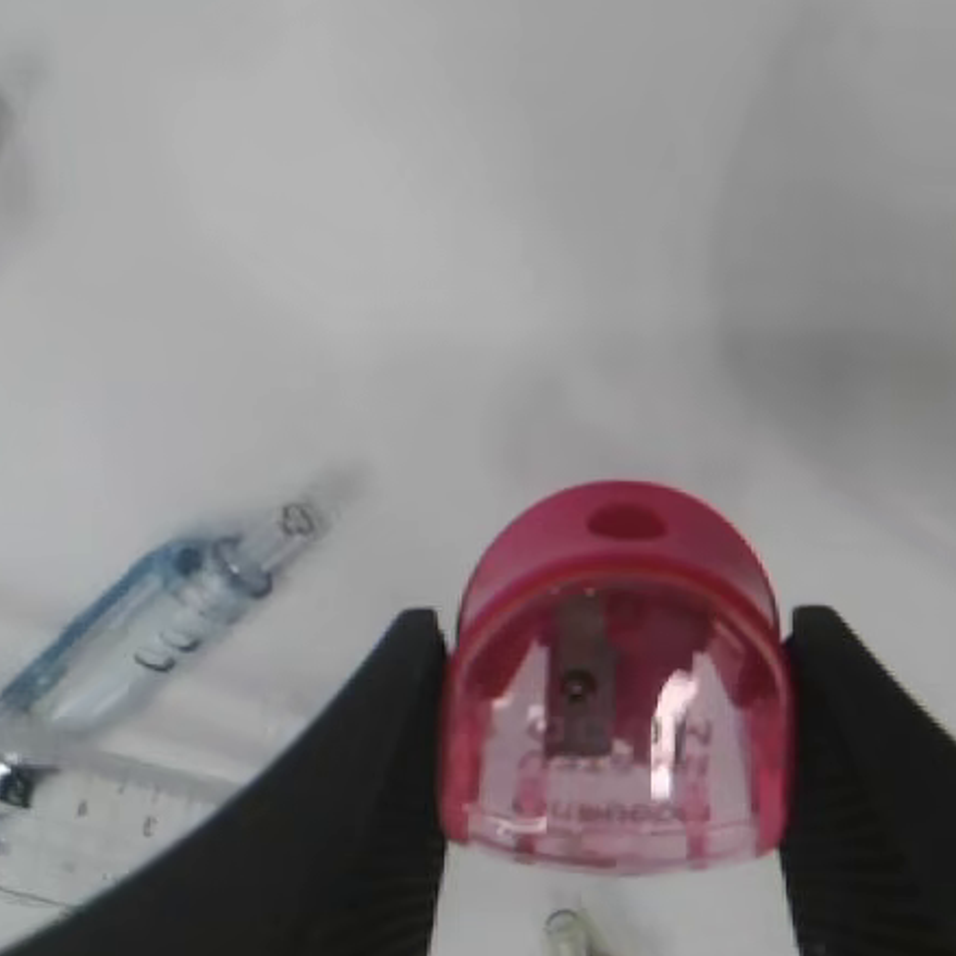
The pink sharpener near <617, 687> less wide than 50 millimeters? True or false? true
